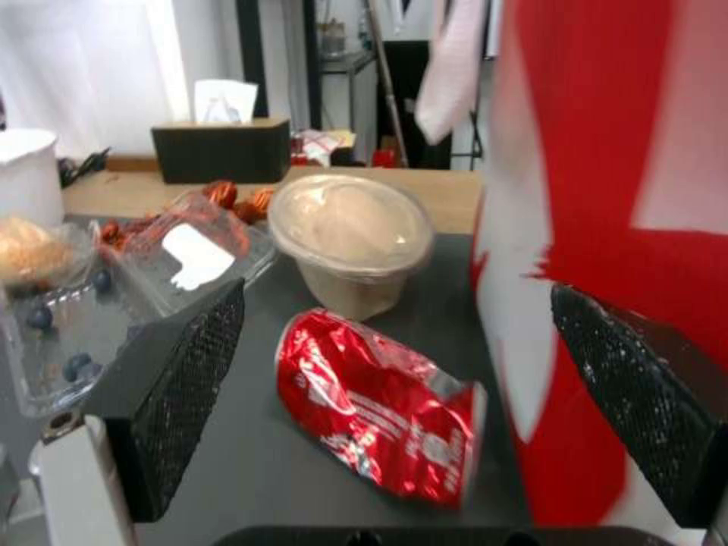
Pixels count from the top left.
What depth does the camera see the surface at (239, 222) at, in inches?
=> 17.5
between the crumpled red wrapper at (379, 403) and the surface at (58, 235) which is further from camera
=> surface at (58, 235)
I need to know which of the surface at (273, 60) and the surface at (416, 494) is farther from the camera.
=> surface at (273, 60)
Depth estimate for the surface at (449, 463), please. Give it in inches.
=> 7.9
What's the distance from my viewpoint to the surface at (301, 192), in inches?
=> 17.4
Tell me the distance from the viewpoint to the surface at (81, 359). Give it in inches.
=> 11.7
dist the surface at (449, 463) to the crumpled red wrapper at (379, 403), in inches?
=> 1.9
